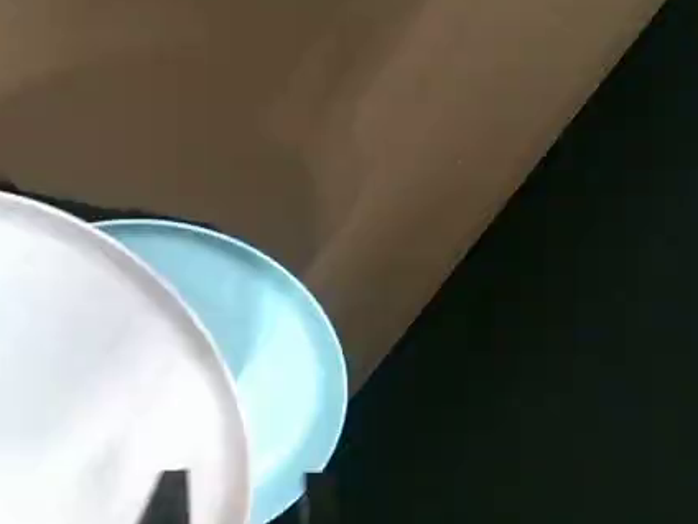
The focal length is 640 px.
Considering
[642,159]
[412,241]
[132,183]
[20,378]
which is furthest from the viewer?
[642,159]

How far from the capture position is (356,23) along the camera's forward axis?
0.333 metres

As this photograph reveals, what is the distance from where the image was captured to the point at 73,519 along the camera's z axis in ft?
0.803

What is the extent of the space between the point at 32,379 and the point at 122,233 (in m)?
0.071

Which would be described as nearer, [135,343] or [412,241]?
[135,343]

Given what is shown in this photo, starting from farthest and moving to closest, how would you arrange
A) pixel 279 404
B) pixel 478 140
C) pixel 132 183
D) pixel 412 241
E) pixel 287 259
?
pixel 412 241
pixel 478 140
pixel 287 259
pixel 279 404
pixel 132 183

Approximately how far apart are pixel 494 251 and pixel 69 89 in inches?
20.01

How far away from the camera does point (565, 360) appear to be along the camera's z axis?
0.637 m

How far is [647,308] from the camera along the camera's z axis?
23.93 inches

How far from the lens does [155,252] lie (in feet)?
0.919

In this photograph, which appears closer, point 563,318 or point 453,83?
point 453,83

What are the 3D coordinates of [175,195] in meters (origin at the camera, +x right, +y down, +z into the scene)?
(-0.089, -0.034, 0.319)

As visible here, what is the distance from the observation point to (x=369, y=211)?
0.477 meters

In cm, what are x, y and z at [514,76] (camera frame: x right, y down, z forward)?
(12.4, -14.0, 50.1)

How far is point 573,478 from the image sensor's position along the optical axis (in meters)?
0.623

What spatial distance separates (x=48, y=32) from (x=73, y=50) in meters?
0.012

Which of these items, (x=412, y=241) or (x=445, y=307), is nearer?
(x=412, y=241)

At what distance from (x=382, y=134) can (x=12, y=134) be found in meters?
0.242

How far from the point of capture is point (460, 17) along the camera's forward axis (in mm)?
397

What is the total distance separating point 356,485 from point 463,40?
0.508 meters

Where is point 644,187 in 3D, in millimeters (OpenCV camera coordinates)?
(270, -69, 616)

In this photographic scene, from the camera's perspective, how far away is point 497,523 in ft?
2.137

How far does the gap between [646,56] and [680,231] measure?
166 millimetres
